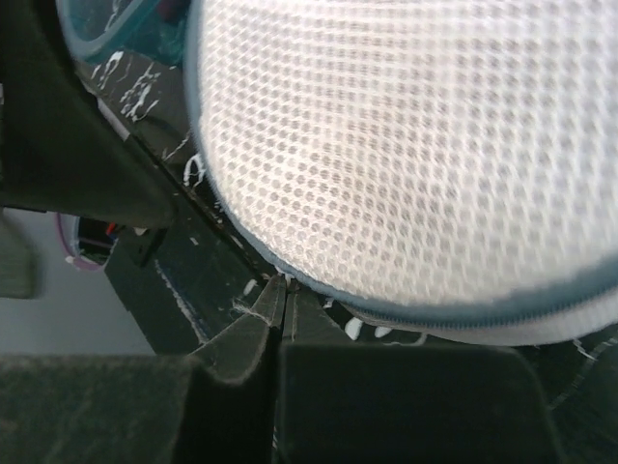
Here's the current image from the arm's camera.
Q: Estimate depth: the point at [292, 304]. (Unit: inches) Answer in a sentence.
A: Along the camera's viewing axis, the point at [292, 304] is 4.5 in out.
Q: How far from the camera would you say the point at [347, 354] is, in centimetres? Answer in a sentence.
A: From the lens, the point at [347, 354] is about 3.4 cm away.
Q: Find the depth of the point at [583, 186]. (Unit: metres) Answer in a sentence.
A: The point at [583, 186] has a depth from the camera of 0.084 m.
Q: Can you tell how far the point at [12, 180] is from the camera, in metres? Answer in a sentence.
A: The point at [12, 180] sits 0.175 m from the camera.
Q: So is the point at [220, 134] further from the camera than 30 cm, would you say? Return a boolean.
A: false
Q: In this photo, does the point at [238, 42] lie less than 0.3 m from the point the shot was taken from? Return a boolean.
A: true
